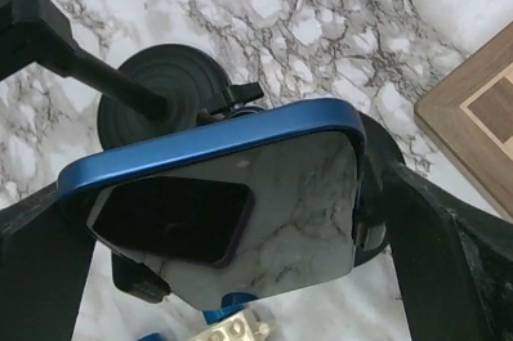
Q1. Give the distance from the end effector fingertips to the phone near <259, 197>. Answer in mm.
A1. I'd put it at 21 millimeters.

